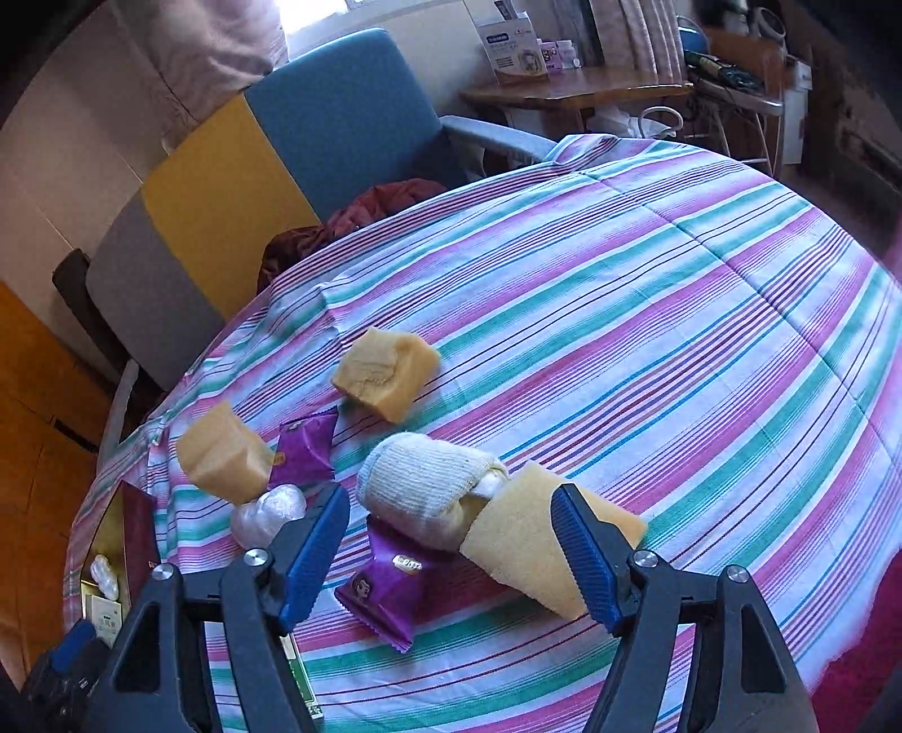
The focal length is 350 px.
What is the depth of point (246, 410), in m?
0.311
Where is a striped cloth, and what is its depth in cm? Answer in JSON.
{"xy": [643, 319], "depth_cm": 21.3}
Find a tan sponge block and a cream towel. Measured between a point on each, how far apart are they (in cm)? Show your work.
Tan sponge block: pixel (387, 367), depth ≈ 22.7 cm
Cream towel: pixel (421, 484), depth ≈ 16.5 cm
Offset in the image plane ≈ 6.7 cm
Depth offset = 22.7 − 16.5 = 6.2 cm
Total distance = √(offset in the image plane² + depth offset²) = √(6.7² + 6.2²) = 9.1 cm
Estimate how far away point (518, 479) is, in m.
0.156
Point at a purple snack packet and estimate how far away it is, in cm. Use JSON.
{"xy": [383, 594], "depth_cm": 14.8}
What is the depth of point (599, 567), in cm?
7.4
